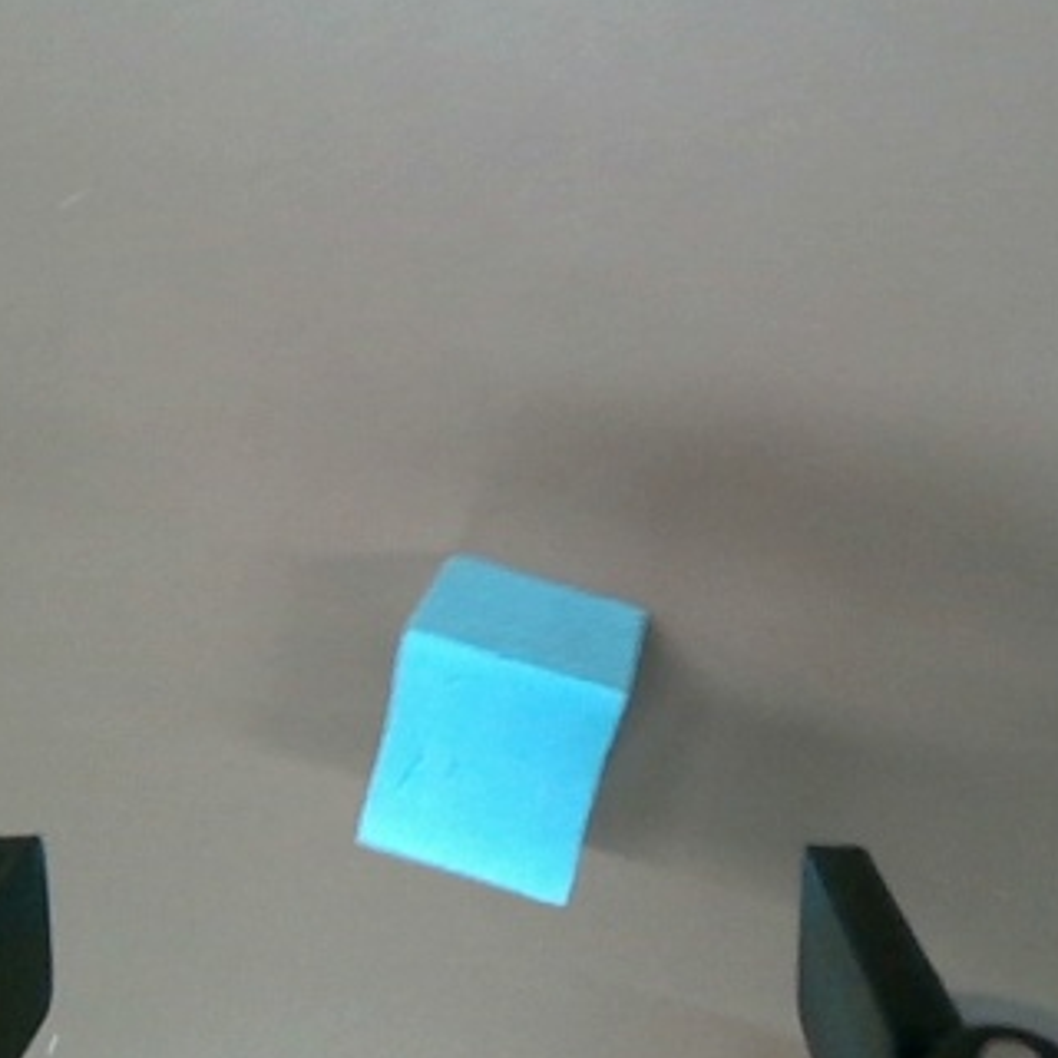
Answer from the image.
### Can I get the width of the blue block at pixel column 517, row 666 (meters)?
0.055m.

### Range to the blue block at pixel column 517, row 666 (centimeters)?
32.0cm.

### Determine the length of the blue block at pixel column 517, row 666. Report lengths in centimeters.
8.3cm.

